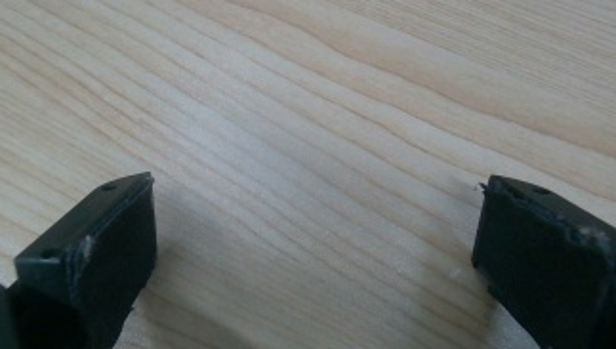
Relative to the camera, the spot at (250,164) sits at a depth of 5.6 inches.
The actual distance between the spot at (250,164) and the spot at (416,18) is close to 3.8 inches.
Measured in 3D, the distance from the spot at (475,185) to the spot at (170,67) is 4.7 inches.
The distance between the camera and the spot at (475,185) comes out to 5.7 inches.
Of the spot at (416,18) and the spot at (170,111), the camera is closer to the spot at (170,111).
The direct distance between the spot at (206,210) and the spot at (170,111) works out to 1.7 inches.
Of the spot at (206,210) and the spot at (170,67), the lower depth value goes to the spot at (206,210).
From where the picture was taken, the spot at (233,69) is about 6.3 inches away.
